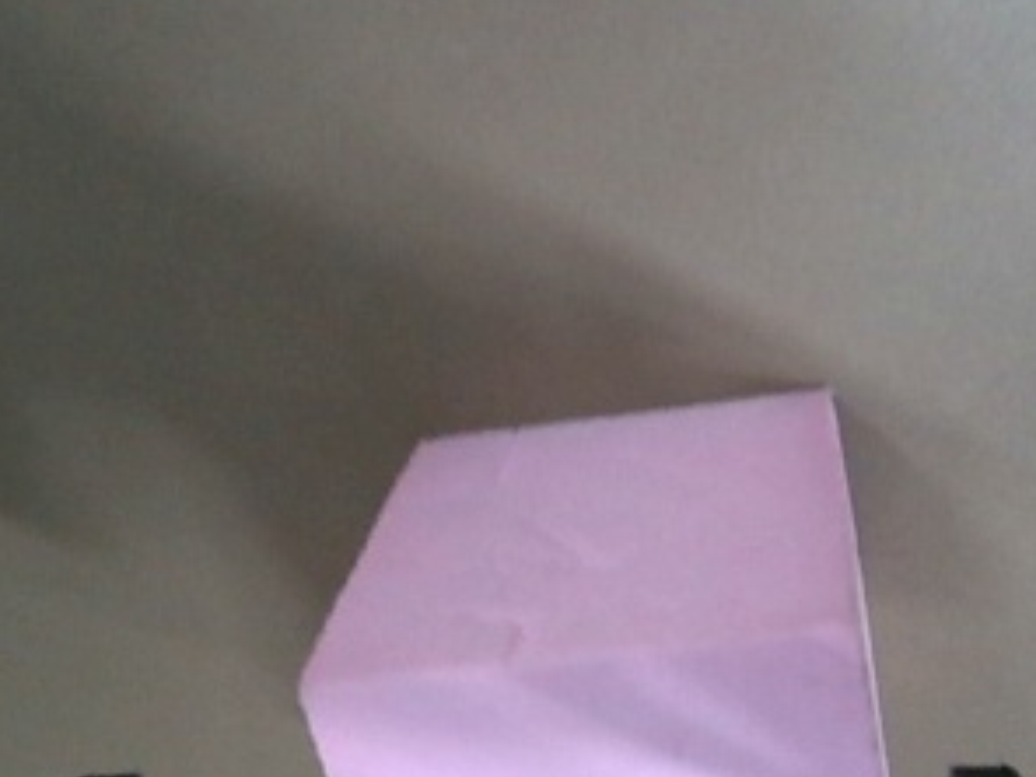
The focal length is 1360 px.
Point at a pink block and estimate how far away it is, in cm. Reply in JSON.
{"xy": [589, 677], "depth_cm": 14.9}
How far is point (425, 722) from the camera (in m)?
0.153
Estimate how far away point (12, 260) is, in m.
0.200
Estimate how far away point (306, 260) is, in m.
0.197
